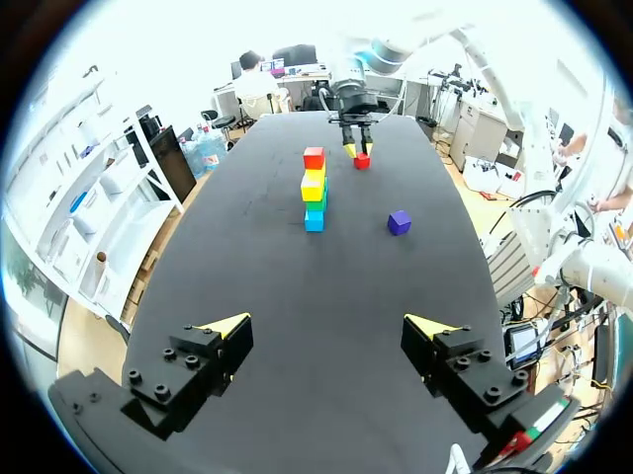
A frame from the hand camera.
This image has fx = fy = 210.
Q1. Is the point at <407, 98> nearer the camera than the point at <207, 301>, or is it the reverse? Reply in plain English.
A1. In the depth comparison of the point at <407, 98> and the point at <207, 301>, the closer one is the point at <207, 301>.

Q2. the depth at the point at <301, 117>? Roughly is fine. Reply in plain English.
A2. The point at <301, 117> is at a depth of 0.76 meters.

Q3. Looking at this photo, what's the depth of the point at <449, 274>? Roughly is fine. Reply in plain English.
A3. The distance from the camera to the point at <449, 274> is 0.31 meters.

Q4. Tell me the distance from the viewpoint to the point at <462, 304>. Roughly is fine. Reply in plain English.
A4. The estimated depth of the point at <462, 304> from the camera is 0.28 meters.

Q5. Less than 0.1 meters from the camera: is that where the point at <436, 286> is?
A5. no

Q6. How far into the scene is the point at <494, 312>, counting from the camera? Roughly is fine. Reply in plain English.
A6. The z-distance from the camera to the point at <494, 312> is 0.26 meters.

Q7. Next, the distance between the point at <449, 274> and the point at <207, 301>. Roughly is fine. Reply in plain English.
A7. The distance from the point at <449, 274> to the point at <207, 301> is 0.42 meters.

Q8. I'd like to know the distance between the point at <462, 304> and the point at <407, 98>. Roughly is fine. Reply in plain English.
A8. Taking depth into account, the point at <462, 304> and the point at <407, 98> are 3.04 meters apart.

